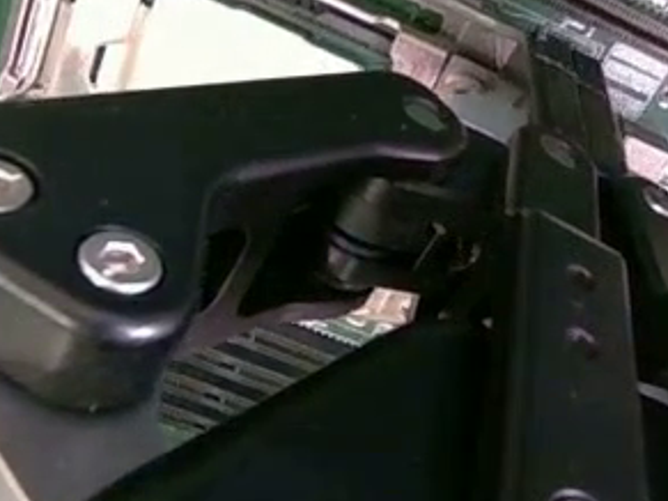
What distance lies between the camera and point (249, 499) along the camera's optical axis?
0.067 m

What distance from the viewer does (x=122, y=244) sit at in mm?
79

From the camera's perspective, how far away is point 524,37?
0.490 ft

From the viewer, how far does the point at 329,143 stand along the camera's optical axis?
0.334 ft

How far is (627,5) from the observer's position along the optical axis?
0.470 ft

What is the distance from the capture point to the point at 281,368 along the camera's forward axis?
0.667ft

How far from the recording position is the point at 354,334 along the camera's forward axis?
0.203 m

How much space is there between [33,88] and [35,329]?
0.106m

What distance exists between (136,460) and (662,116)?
11.8 cm

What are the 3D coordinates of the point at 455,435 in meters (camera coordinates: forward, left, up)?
(0.078, -0.010, -0.015)

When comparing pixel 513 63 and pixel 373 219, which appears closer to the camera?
pixel 373 219

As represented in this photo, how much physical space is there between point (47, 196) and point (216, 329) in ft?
0.094

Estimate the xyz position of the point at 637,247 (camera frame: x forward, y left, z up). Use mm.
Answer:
(111, -38, 0)

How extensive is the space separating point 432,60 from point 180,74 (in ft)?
0.143

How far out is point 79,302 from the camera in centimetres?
7.3

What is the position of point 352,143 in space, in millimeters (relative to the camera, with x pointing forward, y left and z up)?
(103, -2, 12)

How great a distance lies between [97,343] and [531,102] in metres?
0.084

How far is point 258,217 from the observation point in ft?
0.325

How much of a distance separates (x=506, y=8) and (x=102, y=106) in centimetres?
8.1
